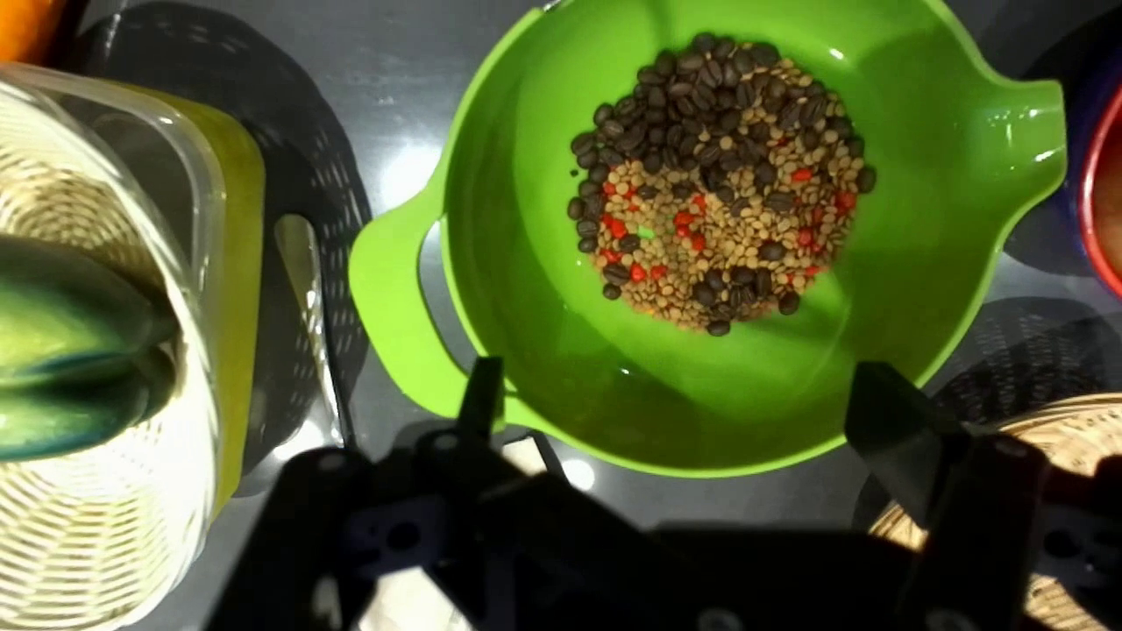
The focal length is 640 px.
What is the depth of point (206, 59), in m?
0.290
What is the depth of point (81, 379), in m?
0.214
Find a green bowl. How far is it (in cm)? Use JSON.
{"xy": [525, 210], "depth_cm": 28.3}
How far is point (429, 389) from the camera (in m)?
0.251
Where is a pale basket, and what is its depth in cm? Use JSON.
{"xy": [95, 544], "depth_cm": 29.4}
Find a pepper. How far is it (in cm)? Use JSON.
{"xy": [74, 342], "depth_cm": 21.0}
